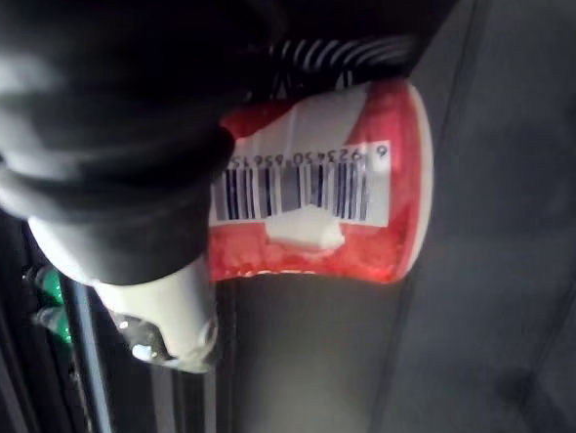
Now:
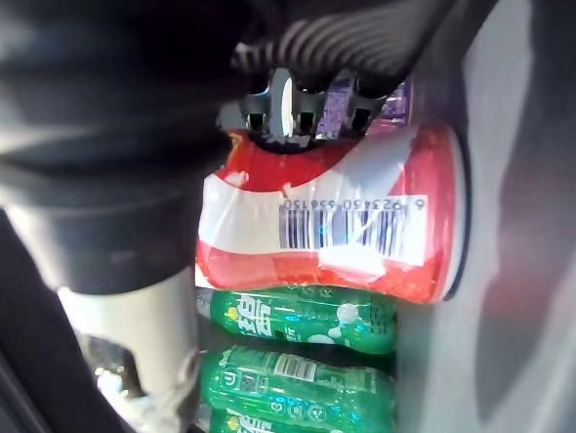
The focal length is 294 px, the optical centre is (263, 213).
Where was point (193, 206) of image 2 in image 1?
on the gripper
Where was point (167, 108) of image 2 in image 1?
on the gripper
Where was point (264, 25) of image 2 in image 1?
on the gripper
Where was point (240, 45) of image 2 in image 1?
on the gripper
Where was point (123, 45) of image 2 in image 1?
on the gripper
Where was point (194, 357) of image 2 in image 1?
on the gripper
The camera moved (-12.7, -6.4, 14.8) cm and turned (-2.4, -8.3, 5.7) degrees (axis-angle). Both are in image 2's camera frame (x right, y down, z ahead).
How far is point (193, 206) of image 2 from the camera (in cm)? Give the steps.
In image 1: it moves with the camera, so can't triangulate
Depth ≈ 7.3 cm
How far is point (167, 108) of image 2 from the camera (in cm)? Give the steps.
In image 1: it moves with the camera, so can't triangulate
Depth ≈ 5.5 cm
